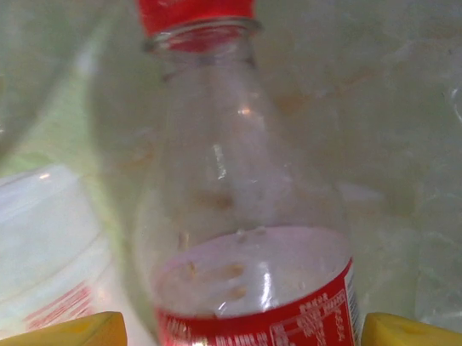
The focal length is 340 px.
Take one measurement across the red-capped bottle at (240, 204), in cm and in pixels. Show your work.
Real size ≈ 7.8 cm
Endpoints: (140, 217), (336, 193)
Apparent size = √((336 − 140)² + (217 − 193)²) = 197 px
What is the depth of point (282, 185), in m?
0.124
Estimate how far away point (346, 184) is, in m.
0.130
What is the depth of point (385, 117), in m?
0.123
